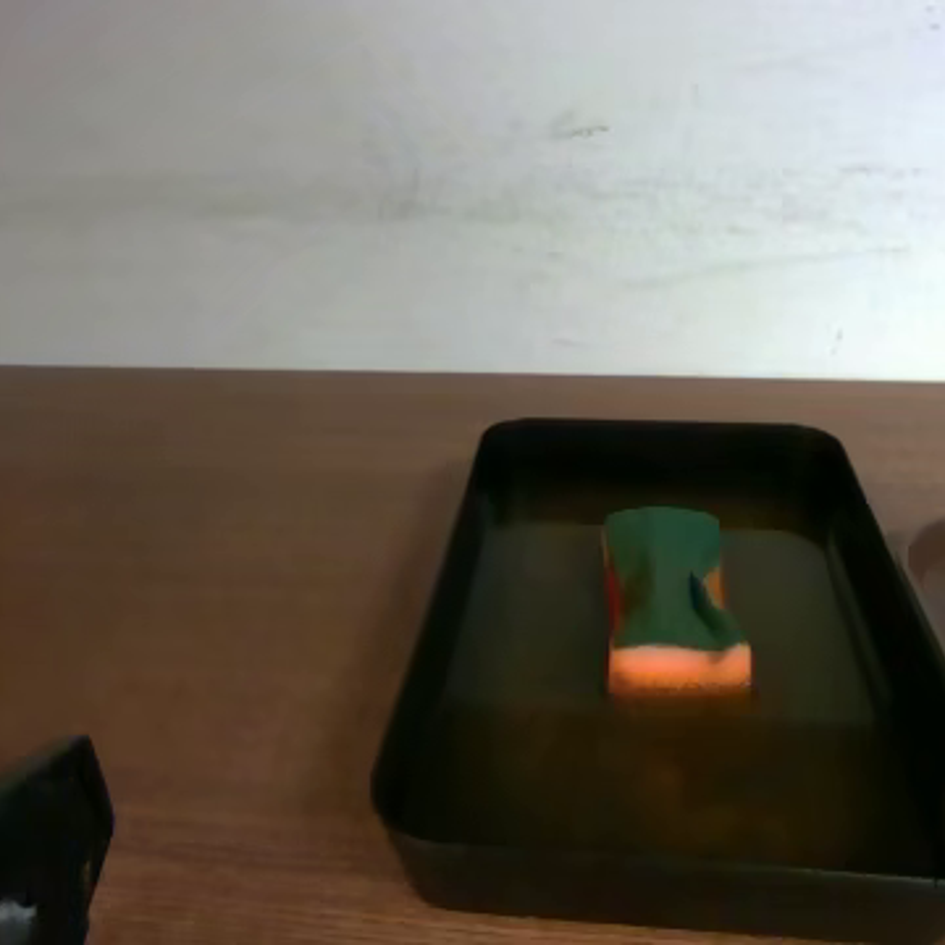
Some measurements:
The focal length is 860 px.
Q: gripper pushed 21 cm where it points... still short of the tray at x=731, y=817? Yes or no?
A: No.
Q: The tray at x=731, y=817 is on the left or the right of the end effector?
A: Right, I think.
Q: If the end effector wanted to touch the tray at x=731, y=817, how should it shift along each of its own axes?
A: It's 6.8 cm right, 15.9 cm down and 13.7 cm forward.
